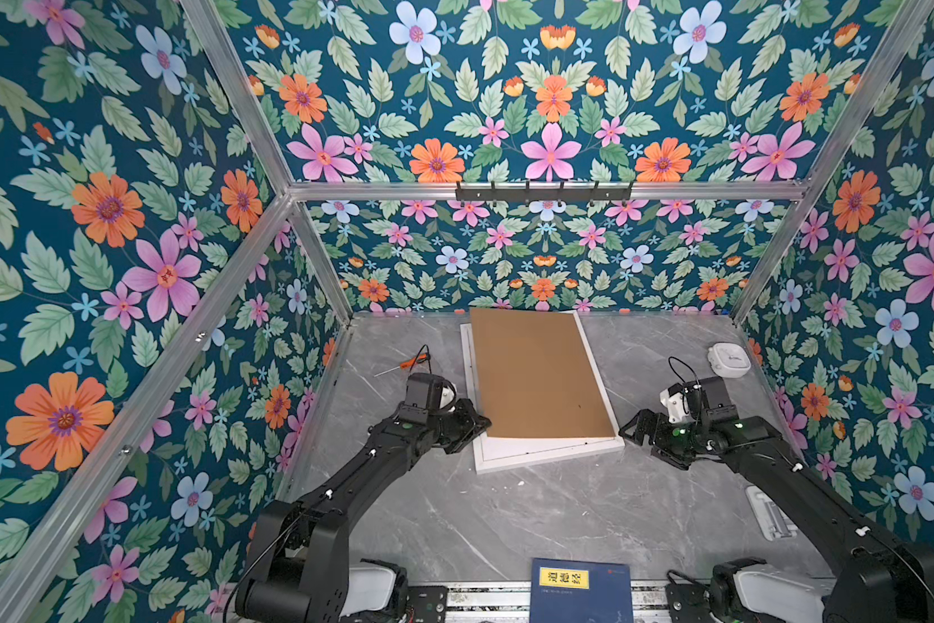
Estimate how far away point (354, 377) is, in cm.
108.9
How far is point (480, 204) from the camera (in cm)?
98.8
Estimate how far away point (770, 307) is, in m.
1.122
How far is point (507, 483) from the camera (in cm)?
90.8
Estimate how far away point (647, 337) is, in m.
1.168
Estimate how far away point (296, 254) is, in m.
1.022
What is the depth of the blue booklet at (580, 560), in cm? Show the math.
Opposite edges: (532, 558), (628, 563)
Physical size ≈ 18.4 cm
Apparent size = √((628 − 532)² + (563 − 558)²) = 96 px
Focal length ≈ 410 px
Depth = focal length × physical size ÷ apparent size = 410 × 18.4 ÷ 96 = 78.6 cm
